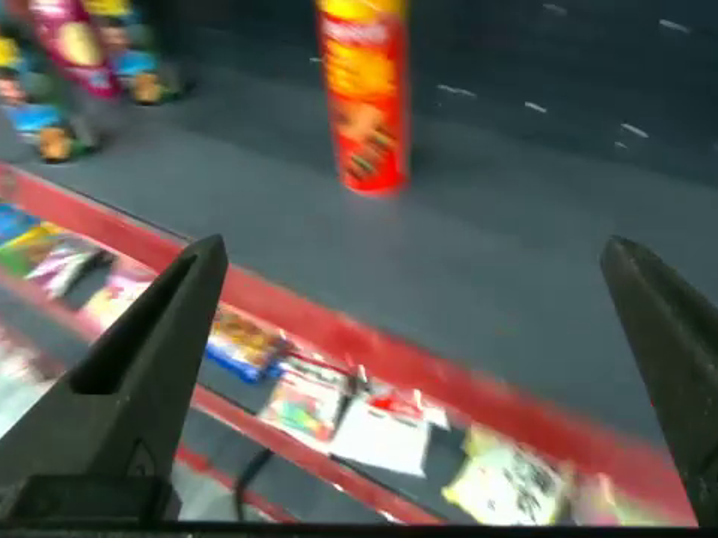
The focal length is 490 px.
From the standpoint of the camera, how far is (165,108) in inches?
25.15

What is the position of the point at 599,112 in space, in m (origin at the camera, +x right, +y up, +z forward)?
(0.238, 0.155, 0.477)

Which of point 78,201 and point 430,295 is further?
point 78,201

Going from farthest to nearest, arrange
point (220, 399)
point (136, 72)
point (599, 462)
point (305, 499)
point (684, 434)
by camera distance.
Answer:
point (305, 499), point (220, 399), point (136, 72), point (599, 462), point (684, 434)

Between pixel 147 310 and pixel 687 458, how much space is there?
0.338 feet

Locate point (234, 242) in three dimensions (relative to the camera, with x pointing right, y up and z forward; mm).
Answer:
(-112, 23, 446)

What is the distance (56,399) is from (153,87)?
629mm

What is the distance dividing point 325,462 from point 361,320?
17.48 inches

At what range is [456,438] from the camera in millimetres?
728

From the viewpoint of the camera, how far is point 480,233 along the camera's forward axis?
0.44m

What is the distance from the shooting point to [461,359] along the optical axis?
350 mm

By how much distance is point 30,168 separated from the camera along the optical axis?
1.835ft

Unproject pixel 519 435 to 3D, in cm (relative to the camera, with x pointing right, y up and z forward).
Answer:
(11.0, -11.4, 33.1)

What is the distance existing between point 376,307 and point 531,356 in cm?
12.1

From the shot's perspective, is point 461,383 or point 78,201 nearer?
point 461,383

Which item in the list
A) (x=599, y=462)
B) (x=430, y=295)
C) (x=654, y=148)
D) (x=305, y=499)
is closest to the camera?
(x=599, y=462)

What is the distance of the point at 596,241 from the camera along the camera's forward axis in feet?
1.38

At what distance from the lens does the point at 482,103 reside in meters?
0.53

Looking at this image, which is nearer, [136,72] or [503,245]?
[503,245]

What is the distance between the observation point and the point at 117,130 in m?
0.61

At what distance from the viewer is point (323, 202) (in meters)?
0.48

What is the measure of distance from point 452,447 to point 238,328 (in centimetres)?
40.6
